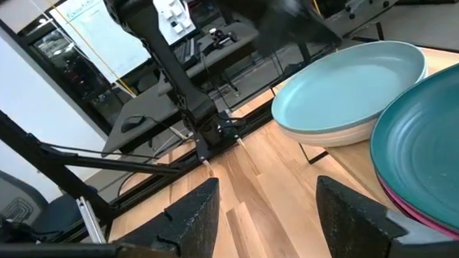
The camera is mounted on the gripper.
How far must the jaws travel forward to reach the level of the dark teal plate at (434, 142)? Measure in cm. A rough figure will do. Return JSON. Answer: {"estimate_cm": 11}
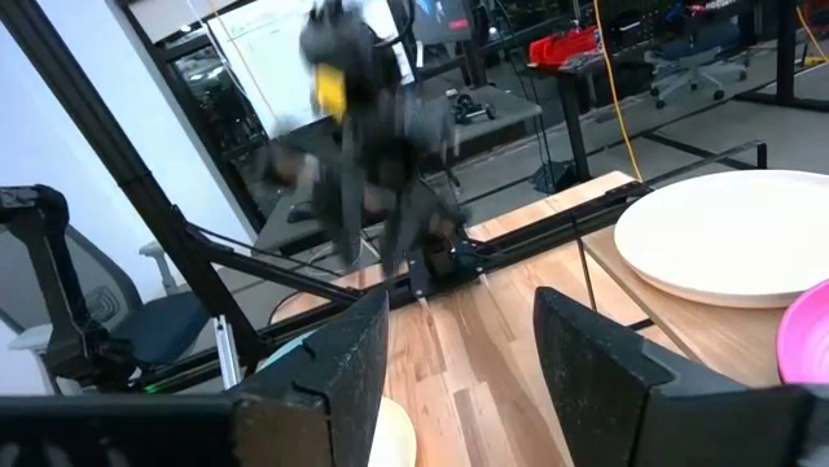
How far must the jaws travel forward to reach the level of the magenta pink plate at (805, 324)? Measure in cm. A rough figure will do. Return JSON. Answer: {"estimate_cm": 11}
